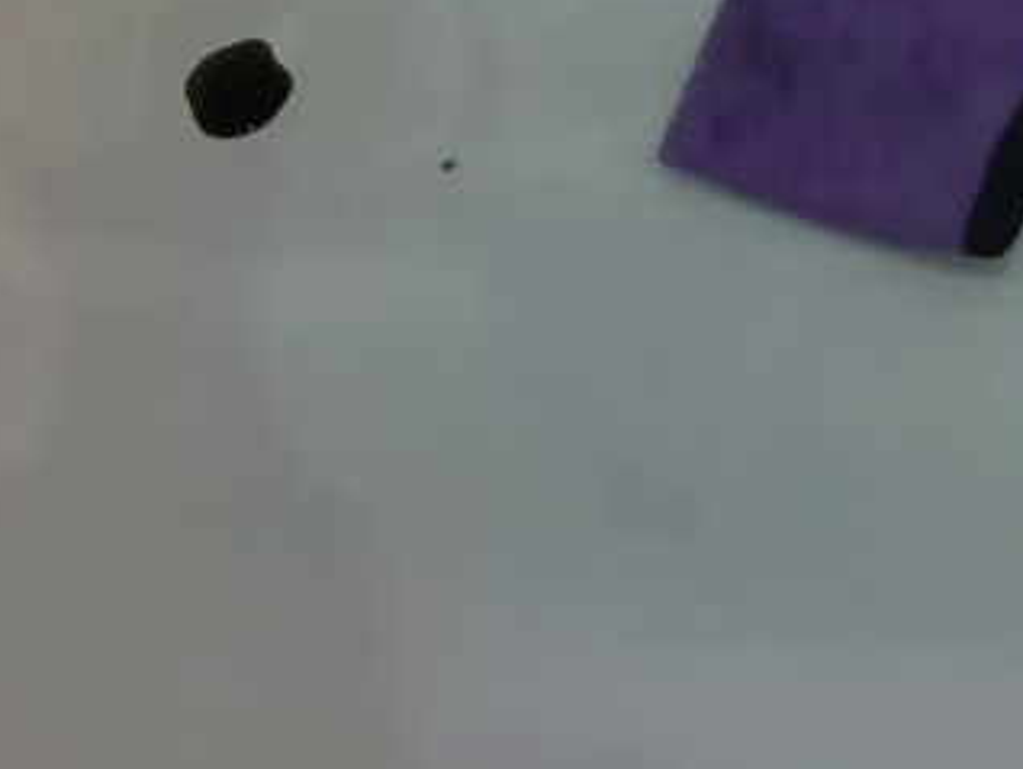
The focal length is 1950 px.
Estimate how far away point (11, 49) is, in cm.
62.4
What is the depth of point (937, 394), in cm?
54.0
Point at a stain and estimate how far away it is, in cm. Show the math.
Position in the image: (236, 91)
Edge pixels: (195, 111), (281, 68)
Span in pixels = √((281 − 195)² + (111 − 68)²) = 96 px
Actual span ≈ 2.9 cm
Depth = focal length × actual span ÷ span in pixels = 1950 × 2.9 ÷ 96 = 58.9 cm
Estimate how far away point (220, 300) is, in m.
0.570
